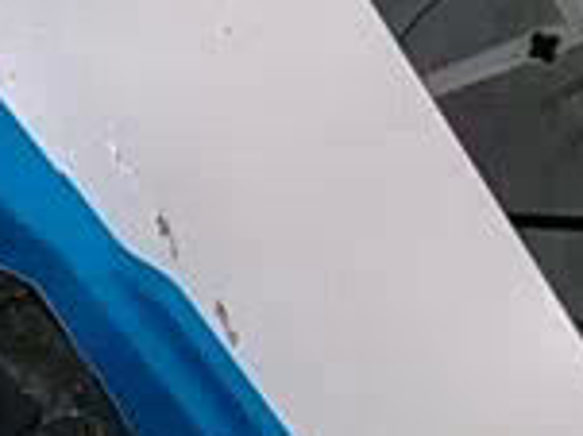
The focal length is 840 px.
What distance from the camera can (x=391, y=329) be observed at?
1.089ft

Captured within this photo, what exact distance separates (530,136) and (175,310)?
158.0 cm

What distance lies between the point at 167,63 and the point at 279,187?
0.060 m

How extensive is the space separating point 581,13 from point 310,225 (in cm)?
90.6

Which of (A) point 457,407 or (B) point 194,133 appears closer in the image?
(B) point 194,133

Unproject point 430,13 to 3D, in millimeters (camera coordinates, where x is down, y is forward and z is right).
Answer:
(-360, 1557, 236)

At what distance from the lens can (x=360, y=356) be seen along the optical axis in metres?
0.320

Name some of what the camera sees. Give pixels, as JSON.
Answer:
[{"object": "crumpled black packet", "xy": [13, 387]}]

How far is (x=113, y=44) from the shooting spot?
0.272 m

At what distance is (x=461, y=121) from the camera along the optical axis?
157.2cm

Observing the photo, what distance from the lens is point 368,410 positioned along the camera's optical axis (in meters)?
0.318

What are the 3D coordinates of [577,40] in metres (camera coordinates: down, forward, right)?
(-0.221, 1.133, 0.351)

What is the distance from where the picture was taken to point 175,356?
0.620 ft

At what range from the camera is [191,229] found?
0.280m

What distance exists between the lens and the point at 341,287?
0.319m

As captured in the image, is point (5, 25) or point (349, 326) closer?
point (5, 25)

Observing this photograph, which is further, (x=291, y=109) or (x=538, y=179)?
(x=538, y=179)

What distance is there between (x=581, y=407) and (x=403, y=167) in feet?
0.476
